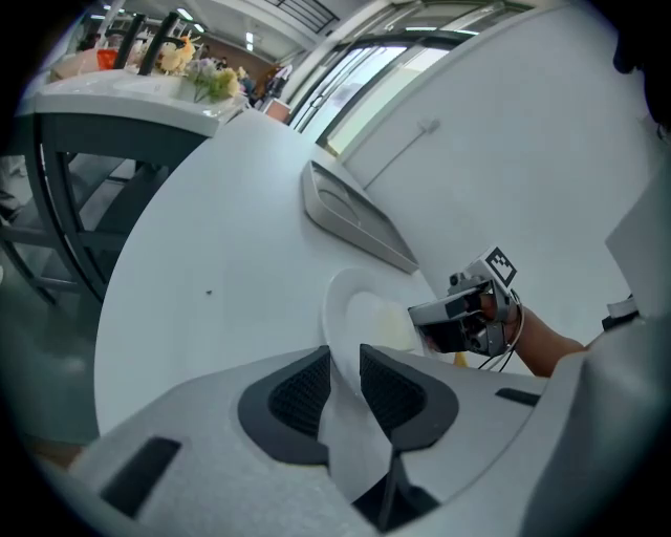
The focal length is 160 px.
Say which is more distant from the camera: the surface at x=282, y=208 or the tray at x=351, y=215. The tray at x=351, y=215, it's more distant.
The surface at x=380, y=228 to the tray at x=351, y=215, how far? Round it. roughly 13 centimeters
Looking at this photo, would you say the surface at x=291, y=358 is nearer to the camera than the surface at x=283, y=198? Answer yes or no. yes
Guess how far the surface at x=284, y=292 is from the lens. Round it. 12 centimeters, roughly.
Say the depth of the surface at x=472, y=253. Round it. 51 centimeters from the camera.
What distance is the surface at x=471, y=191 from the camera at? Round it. The surface at x=471, y=191 sits about 51 centimeters away.
